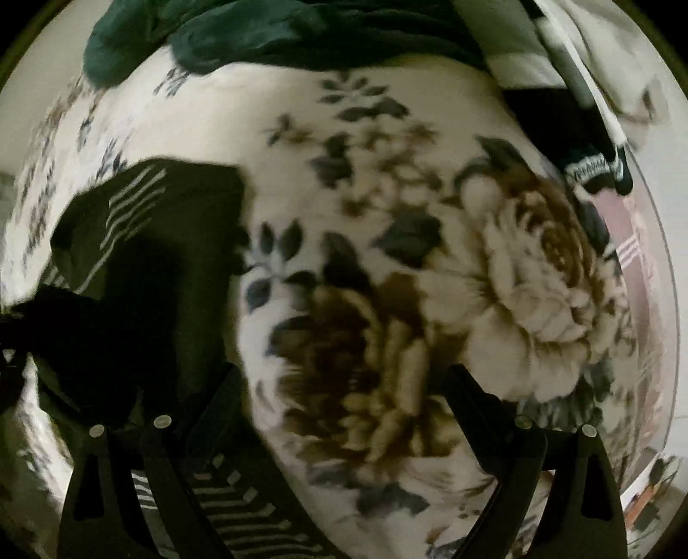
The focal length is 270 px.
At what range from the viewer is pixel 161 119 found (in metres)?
0.182

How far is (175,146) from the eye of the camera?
0.577ft

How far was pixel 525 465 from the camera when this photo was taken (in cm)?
4.9

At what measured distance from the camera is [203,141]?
0.567ft

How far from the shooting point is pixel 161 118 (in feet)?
0.600

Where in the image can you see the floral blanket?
(516,275)

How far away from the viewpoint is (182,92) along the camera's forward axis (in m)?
0.183
